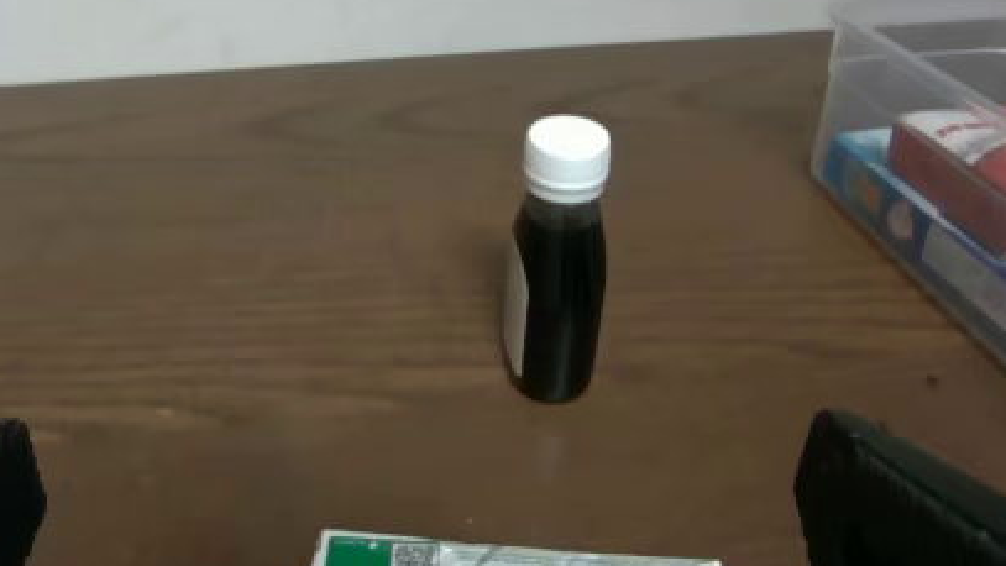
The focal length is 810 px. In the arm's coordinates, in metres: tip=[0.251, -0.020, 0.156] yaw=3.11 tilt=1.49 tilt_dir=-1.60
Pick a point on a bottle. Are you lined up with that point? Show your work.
Bottle: at (559, 248)
Where the gripper would land, going straight down: below the image
Error right in the image ≈ 0.058 m
Error up in the image ≈ 0.171 m
Image right, in the arm's axes = (cos(yaw), sin(yaw)) = (cos(3.11), sin(3.11)) = (-1.000, 0.032)
Image up, in the arm's axes = (-sin(yaw), cos(yaw)) = (-0.032, -1.000)
Move = error right * image right + error up * image up = 0.058 * (-1.000, 0.032) + 0.171 * (-0.032, -1.000) = (-0.063, -0.169) m
Target = tip + move = (0.251, -0.020) + (-0.063, -0.169) = (0.188, -0.189) m
Length of the move = sqrt((-0.063)^2 + (-0.169)^2) = 0.180 m
Lined up (within 0.02 m)? 0.180 >= 0.02, so no
